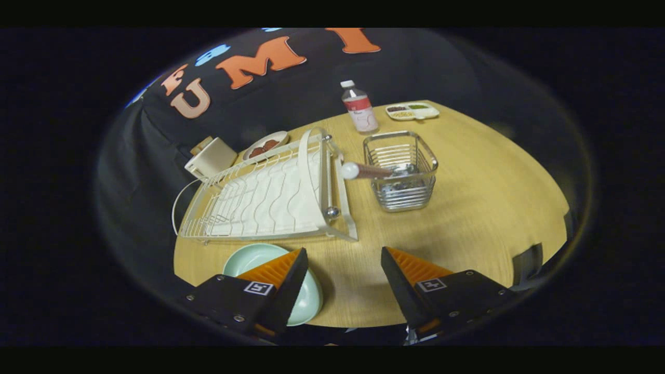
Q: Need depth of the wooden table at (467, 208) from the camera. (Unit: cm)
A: approx. 22.2 centimetres
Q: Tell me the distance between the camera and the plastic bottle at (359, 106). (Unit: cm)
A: approx. 35.3 centimetres
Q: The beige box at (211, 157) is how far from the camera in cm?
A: approx. 51.3 centimetres
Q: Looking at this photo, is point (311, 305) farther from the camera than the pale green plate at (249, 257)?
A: no
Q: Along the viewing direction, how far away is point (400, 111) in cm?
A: approx. 43.8 centimetres
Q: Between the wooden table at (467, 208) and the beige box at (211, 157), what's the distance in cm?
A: approx. 78.5 centimetres
